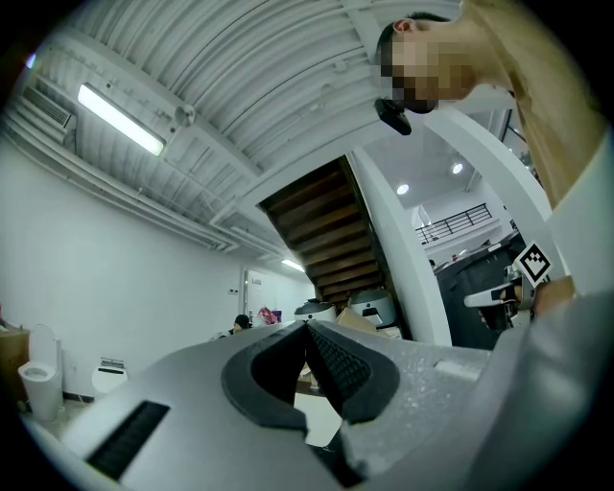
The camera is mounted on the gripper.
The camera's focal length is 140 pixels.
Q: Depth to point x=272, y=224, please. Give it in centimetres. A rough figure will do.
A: Roughly 218 centimetres
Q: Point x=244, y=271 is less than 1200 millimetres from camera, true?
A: No
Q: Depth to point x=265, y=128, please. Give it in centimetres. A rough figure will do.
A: Roughly 126 centimetres
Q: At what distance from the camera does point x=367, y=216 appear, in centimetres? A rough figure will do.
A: Roughly 196 centimetres
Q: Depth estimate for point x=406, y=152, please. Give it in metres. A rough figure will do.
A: Roughly 3.80 metres
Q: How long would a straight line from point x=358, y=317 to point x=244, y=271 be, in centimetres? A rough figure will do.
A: Roughly 274 centimetres
